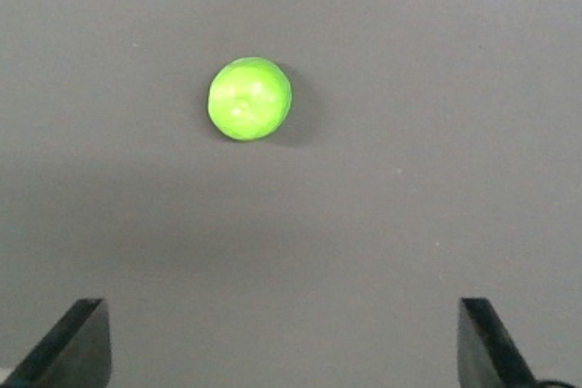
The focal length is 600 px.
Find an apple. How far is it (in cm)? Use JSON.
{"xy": [250, 98], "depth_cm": 53.2}
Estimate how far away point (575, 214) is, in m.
0.61
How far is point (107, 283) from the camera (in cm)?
63.8
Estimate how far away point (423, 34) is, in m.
0.59
